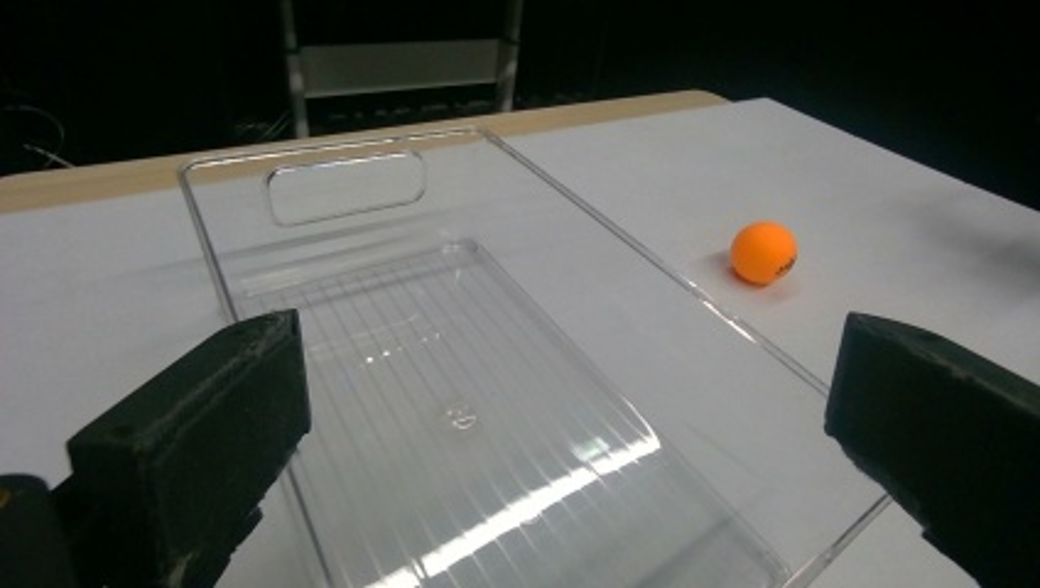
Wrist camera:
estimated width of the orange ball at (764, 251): 42 mm
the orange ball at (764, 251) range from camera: 339 mm
